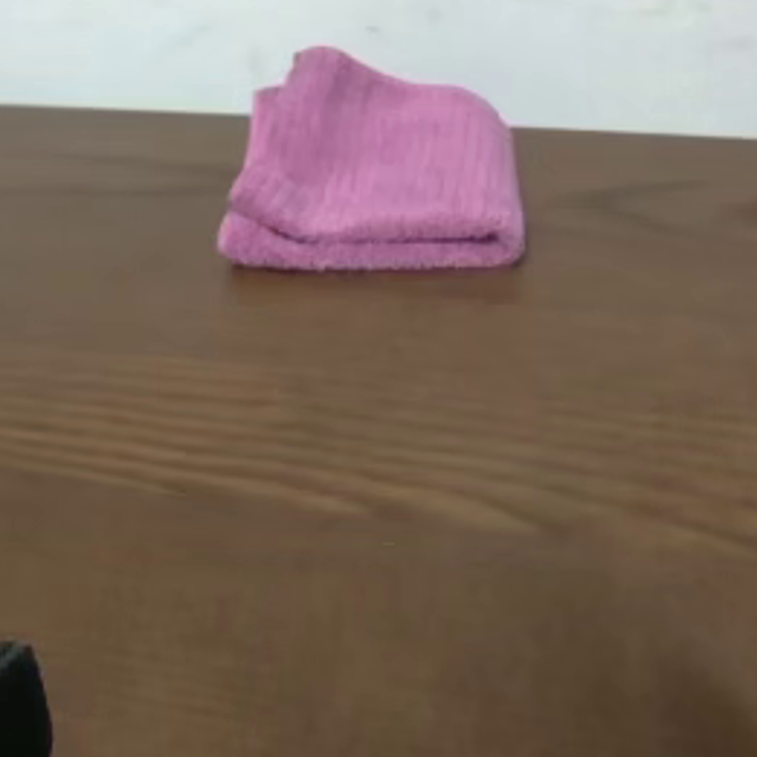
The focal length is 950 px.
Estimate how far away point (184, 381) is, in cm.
40.2
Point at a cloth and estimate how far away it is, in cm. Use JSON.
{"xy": [378, 178], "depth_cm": 48.4}
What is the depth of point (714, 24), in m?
0.60
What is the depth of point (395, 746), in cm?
26.3
